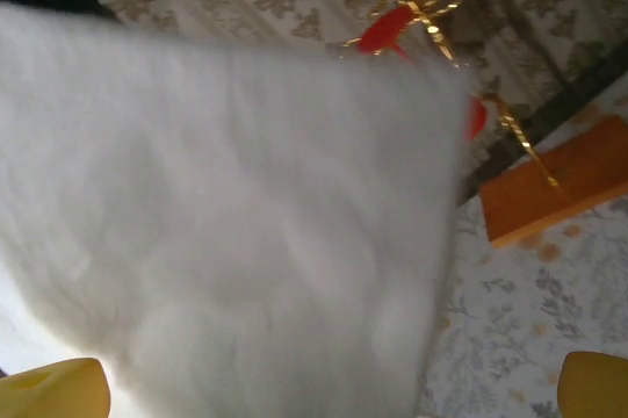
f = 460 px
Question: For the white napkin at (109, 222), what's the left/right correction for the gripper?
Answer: Left 5.9 centimetres.

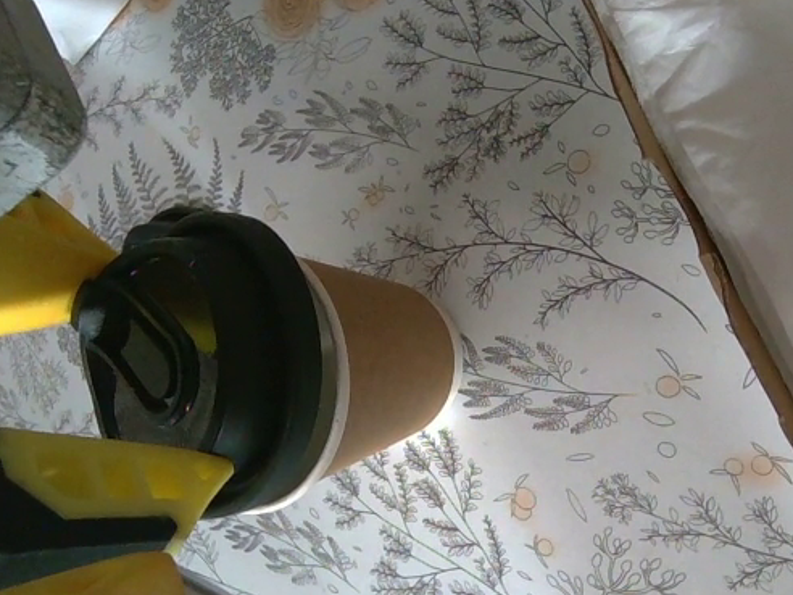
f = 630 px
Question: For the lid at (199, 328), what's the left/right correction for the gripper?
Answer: Left 7.4 centimetres.

